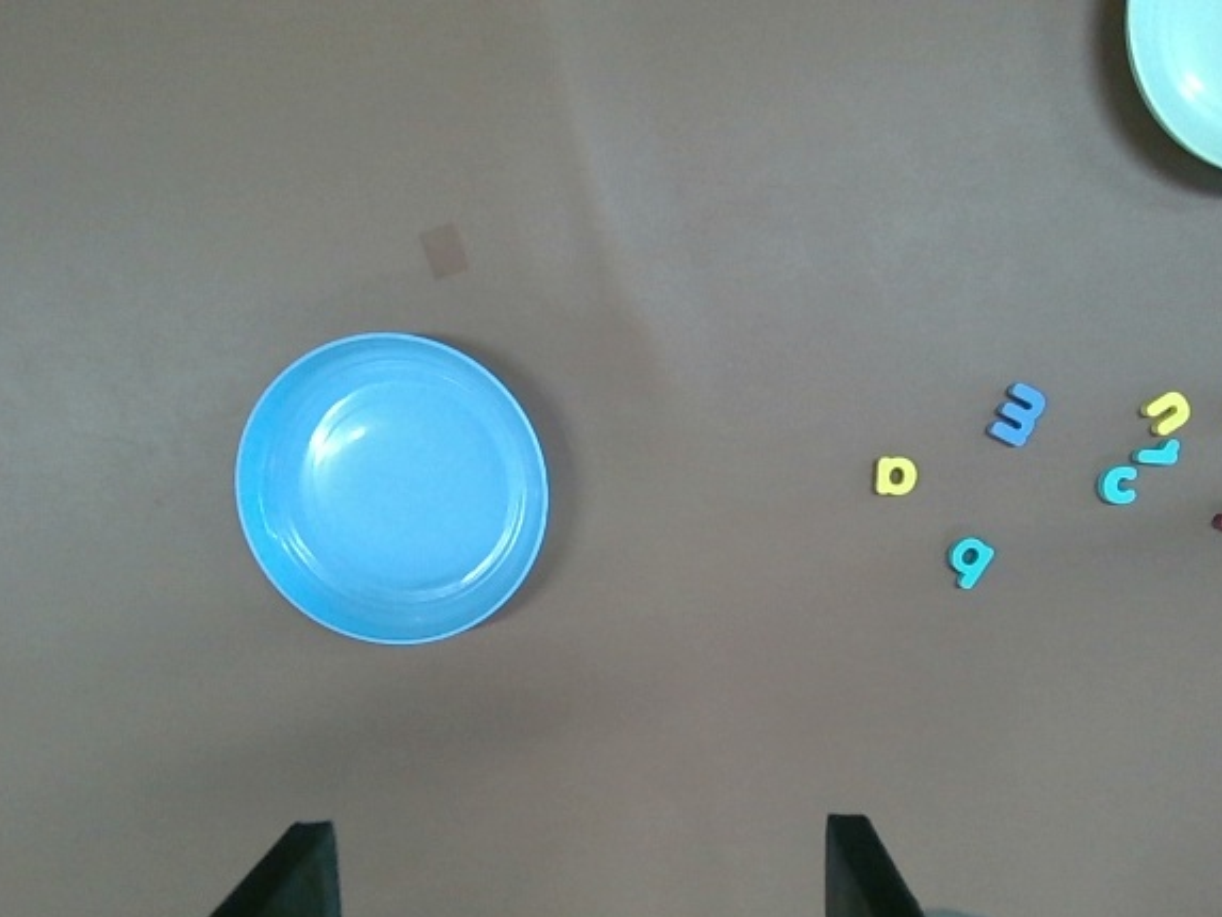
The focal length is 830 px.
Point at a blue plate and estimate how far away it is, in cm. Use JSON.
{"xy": [391, 468], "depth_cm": 53.7}
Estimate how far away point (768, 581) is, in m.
0.555
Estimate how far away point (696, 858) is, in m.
0.590
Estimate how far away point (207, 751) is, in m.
0.578
